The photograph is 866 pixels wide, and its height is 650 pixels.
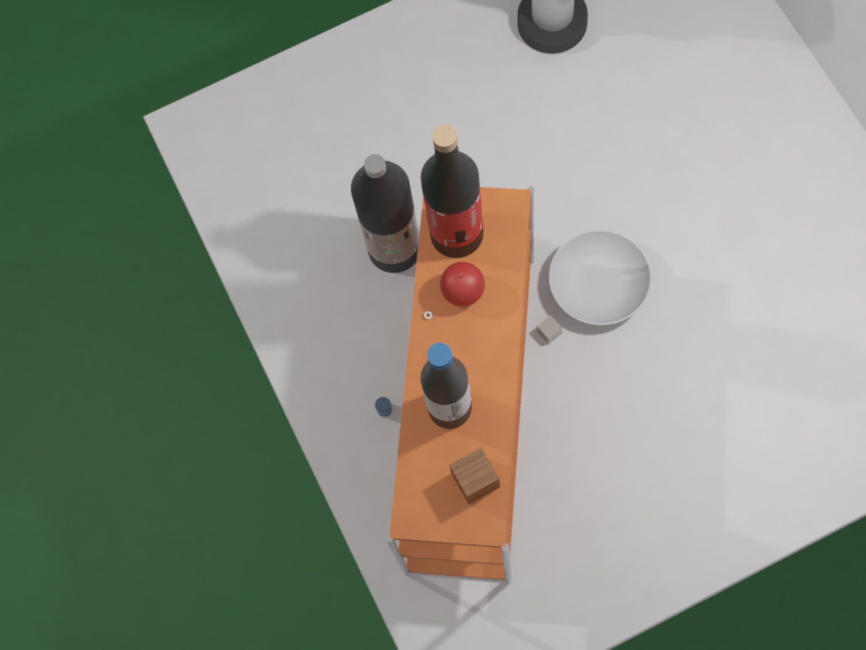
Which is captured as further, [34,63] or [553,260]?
[34,63]

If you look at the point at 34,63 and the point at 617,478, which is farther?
the point at 34,63

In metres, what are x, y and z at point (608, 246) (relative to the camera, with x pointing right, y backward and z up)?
(0.281, -2.226, 0.125)

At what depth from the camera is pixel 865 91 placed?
2.218 m

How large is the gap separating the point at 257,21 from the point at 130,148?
0.421m

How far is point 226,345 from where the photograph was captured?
116.41 inches

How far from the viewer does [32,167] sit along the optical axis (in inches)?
123.25

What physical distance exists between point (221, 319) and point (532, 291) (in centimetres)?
96.9

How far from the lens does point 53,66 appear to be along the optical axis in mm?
3215

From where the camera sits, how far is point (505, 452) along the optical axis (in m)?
1.863

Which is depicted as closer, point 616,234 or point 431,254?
point 431,254

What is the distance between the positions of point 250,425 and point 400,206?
0.996m

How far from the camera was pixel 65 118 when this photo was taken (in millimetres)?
3166

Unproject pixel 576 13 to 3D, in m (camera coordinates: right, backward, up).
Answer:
(0.243, -2.352, 0.527)

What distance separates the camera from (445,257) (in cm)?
196.2

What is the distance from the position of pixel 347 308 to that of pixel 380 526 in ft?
1.179

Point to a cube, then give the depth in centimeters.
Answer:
[549, 329], 217.5 centimeters

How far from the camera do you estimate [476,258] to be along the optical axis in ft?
6.426
